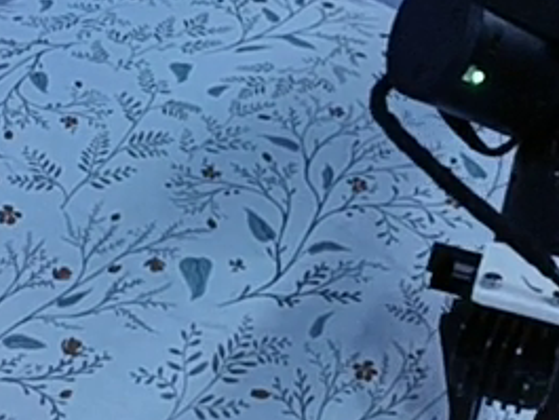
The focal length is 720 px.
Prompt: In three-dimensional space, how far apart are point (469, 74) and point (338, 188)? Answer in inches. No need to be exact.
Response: about 10 in

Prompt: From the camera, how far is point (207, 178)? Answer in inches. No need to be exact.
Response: about 19 in

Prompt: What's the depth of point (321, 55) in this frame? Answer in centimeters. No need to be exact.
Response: about 65 cm

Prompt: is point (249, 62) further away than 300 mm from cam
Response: yes

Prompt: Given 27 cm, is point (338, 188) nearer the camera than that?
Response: no

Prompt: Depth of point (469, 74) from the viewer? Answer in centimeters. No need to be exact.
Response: about 26 cm

